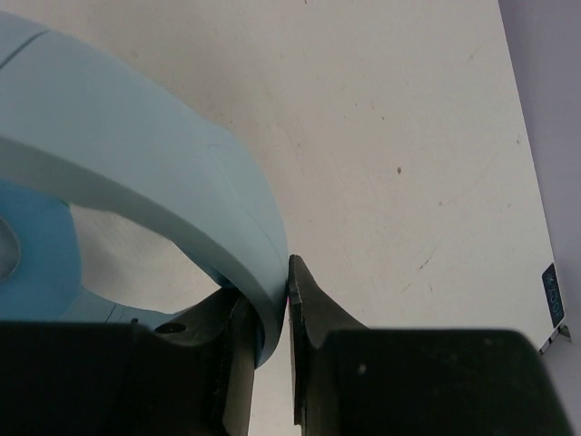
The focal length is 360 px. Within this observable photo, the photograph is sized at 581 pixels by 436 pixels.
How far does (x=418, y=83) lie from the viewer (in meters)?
0.357

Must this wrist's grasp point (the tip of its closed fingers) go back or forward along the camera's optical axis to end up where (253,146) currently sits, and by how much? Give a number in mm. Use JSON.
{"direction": "forward", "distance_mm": 136}

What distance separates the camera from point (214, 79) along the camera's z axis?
10.42 inches

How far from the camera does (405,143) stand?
35.9 centimetres

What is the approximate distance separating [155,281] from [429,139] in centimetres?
30.1

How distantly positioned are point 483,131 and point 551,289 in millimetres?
294

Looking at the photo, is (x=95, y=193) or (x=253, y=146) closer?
(x=95, y=193)

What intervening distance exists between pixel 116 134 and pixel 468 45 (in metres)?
0.422

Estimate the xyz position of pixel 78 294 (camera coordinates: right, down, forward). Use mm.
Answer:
(-112, 38, 186)

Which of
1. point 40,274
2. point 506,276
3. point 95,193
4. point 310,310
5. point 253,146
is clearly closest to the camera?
point 95,193

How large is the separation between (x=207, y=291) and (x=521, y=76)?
0.444 meters

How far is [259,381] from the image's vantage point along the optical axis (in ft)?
1.036

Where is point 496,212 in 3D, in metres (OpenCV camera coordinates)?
(0.258, -0.014, 0.444)

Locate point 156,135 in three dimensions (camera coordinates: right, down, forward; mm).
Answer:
(-32, -21, 84)

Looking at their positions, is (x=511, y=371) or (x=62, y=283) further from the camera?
(x=62, y=283)

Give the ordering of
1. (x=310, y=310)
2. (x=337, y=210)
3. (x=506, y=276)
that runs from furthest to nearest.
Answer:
(x=506, y=276), (x=337, y=210), (x=310, y=310)

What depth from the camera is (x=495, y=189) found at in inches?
17.19

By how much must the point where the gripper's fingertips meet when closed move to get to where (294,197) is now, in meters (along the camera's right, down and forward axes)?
(0.010, -0.039, 0.159)

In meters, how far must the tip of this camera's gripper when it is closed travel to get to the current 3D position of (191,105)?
0.164

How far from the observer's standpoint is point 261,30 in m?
0.276

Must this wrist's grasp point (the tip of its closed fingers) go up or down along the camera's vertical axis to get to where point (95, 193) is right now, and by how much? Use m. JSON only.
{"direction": "up", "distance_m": 0.022}

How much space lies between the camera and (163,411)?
0.046m

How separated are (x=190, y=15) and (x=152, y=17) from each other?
0.087 feet

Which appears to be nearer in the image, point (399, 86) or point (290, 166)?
point (290, 166)

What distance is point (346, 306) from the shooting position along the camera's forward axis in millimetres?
351

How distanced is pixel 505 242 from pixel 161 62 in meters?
0.450

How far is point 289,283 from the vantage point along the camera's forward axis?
11.5cm
